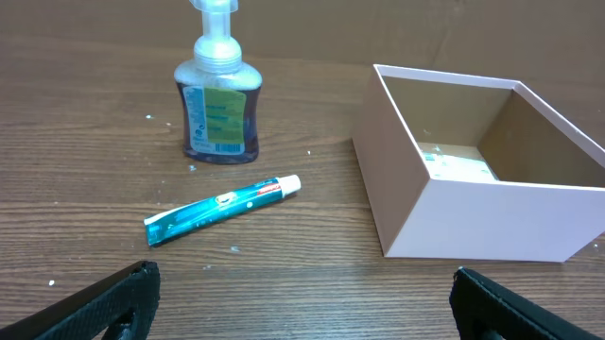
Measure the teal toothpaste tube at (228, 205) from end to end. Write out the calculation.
True size ≈ 14.5 cm
Opposite edges: (147, 233), (299, 182)
Apparent size = √((299 − 147)² + (233 − 182)²) = 160 px
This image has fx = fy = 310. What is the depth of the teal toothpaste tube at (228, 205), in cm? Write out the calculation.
Distance from the camera = focal length × true size ÷ apparent size = 310 × 14.5 ÷ 160 = 28.1 cm
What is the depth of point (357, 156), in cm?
38.1
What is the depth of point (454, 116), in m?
0.398
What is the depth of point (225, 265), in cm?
25.4
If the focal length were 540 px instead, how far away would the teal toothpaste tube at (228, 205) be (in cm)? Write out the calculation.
Distance from the camera = focal length × true size ÷ apparent size = 540 × 14.5 ÷ 160 = 48.9 cm
